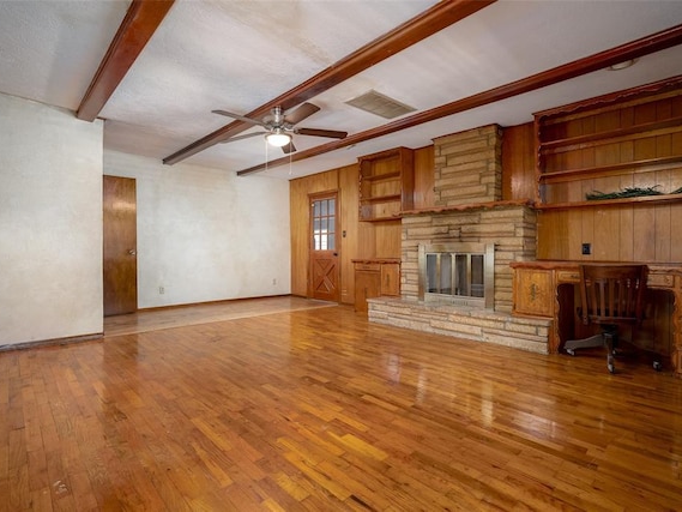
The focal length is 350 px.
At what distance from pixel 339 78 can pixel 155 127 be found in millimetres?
2950

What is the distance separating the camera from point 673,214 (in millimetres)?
3486

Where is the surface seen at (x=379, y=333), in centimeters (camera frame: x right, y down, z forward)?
(50, 102, 455)

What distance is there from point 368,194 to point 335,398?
14.5ft

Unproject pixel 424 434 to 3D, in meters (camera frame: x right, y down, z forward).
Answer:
(0.50, 1.06, 2.06)

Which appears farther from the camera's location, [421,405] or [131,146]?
[131,146]

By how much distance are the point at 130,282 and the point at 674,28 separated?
24.2 feet

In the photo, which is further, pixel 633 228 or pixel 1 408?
pixel 633 228

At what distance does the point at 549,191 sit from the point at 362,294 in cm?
319

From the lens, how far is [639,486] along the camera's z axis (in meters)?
1.59

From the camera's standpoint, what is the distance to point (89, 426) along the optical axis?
2.22m

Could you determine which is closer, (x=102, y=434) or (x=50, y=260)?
(x=102, y=434)

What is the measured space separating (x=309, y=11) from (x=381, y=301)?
3.78 m

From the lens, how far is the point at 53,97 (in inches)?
153

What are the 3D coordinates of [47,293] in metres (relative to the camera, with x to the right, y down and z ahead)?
(-3.39, 0.43, 4.08)

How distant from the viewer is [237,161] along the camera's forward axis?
6570mm

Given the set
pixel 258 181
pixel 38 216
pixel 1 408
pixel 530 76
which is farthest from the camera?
pixel 258 181

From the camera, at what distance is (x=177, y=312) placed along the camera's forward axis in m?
6.24

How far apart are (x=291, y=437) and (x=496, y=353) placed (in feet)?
8.38

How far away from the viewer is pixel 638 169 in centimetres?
366

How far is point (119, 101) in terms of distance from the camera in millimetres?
3873

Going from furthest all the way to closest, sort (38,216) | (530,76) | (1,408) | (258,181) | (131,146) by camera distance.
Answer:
1. (258,181)
2. (131,146)
3. (38,216)
4. (530,76)
5. (1,408)

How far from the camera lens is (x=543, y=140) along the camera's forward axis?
426cm
